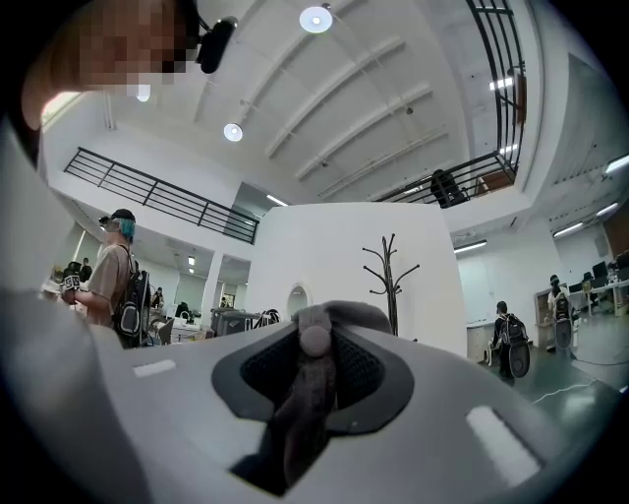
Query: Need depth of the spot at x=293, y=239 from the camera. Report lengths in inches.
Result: The spot at x=293, y=239 sits about 100.6 in away.
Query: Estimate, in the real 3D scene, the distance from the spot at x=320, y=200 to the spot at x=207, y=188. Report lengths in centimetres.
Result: It's about 471.3 cm.
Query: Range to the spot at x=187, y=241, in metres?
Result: 2.898 m, roughly.
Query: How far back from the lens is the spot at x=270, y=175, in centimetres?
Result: Estimated at 529.0 cm.
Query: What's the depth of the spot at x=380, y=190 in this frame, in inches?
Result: 237.6 in or so.
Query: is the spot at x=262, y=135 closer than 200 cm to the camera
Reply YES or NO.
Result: NO.
